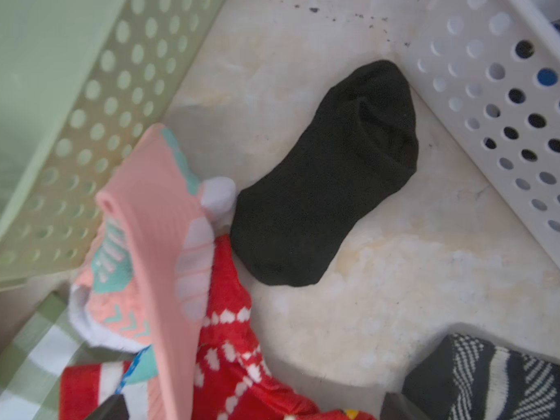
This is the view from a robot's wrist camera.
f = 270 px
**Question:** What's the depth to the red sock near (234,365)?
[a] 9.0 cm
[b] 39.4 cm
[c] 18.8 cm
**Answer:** c

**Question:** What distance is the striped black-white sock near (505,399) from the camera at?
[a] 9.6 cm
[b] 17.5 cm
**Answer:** b

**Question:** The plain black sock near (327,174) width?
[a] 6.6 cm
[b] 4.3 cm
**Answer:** a

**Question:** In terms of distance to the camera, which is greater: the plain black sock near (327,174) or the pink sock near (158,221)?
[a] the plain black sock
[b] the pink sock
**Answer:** a

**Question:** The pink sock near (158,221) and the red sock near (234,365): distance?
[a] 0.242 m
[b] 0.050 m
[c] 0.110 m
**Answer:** c

